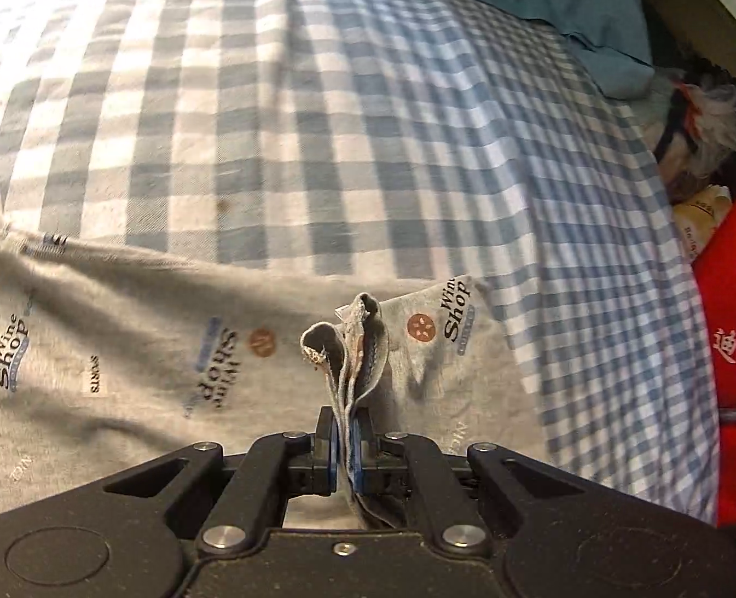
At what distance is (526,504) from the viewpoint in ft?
0.223

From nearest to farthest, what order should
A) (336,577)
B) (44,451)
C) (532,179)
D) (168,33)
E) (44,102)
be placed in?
(336,577) < (44,451) < (44,102) < (168,33) < (532,179)

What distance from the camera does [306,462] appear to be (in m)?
0.099

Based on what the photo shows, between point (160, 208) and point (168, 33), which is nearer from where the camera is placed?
point (160, 208)

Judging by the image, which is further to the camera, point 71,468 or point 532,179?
point 532,179

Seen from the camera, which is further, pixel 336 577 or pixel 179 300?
pixel 179 300

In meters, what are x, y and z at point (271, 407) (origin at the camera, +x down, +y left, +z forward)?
(0.064, 0.056, 0.231)

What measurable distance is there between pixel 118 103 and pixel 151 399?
0.224 meters

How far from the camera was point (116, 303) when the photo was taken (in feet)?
0.650

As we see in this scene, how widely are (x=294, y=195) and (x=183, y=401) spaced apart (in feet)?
0.517

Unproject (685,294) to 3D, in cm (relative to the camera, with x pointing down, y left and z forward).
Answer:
(-1.3, -43.7, 43.7)

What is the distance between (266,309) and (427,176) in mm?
183

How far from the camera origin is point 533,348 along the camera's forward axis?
0.989 feet

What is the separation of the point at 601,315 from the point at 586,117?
1.066ft

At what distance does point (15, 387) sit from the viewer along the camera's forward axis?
0.161m

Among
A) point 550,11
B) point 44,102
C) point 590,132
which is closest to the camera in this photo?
point 44,102

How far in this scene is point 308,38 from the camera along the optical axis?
338mm

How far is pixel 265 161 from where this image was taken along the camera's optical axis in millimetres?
278

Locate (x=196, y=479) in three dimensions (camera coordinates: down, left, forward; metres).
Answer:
(0.038, 0.036, 0.075)

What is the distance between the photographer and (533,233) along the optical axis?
1.082 ft

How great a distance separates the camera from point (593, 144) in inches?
19.19

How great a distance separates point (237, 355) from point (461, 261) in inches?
7.33

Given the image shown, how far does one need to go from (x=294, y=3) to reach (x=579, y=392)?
48.3 centimetres
